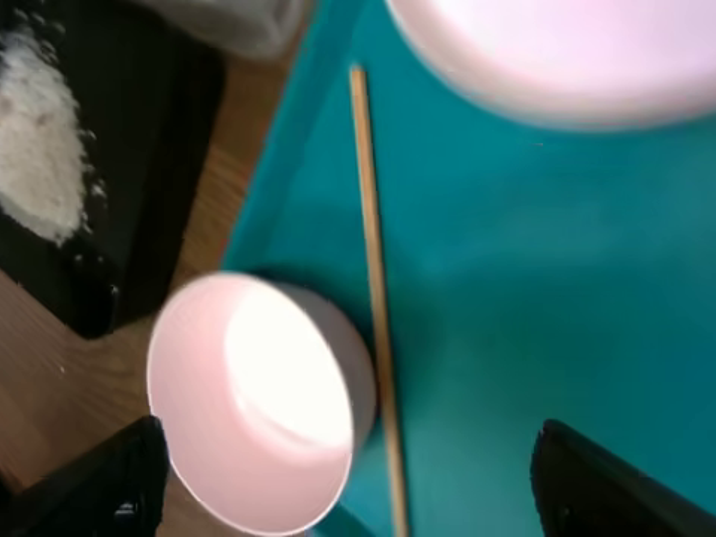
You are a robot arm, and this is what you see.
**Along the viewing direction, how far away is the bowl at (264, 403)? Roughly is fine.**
27 cm

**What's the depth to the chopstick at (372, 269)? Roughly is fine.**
23 cm

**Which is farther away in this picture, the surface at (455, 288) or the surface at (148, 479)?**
the surface at (455, 288)

